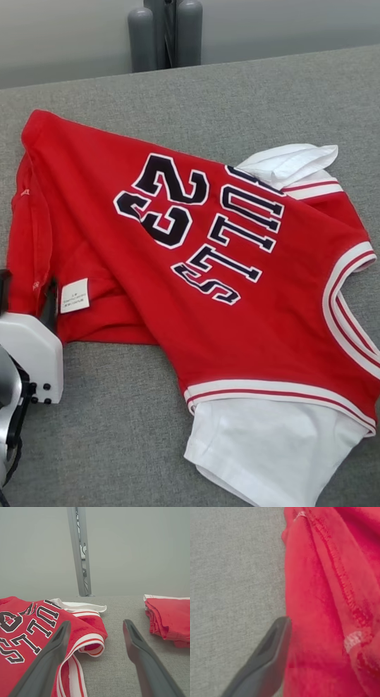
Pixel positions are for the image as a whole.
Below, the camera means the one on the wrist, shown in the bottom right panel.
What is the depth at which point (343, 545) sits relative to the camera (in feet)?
0.430

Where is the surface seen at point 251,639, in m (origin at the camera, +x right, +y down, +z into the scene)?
(-0.018, 0.021, 0.137)

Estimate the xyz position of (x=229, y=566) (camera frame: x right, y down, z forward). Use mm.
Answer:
(-38, -25, 179)

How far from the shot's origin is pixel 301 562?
145mm

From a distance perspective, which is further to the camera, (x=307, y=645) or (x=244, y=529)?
(x=244, y=529)

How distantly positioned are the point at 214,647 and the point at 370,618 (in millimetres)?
87

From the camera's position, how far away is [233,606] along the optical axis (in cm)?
15.5

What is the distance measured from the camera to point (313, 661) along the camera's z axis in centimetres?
11.1

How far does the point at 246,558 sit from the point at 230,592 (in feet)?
0.102

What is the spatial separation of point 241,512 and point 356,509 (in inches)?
4.53

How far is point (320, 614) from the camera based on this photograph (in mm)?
124

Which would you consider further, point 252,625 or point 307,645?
point 252,625

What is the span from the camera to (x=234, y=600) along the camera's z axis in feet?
0.518

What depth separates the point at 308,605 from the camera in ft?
0.421

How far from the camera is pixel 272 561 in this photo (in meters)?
0.171

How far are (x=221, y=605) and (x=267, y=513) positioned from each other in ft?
0.321

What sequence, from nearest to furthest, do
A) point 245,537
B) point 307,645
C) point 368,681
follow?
point 368,681 < point 307,645 < point 245,537

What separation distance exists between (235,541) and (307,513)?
64 mm

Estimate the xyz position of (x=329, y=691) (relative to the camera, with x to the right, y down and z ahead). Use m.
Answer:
(0.020, 0.041, 0.103)

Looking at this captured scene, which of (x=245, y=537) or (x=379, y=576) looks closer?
(x=379, y=576)

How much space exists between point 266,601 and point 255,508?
113 millimetres

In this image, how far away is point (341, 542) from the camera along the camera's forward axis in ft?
0.436

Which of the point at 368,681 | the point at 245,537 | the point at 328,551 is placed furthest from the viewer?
the point at 245,537
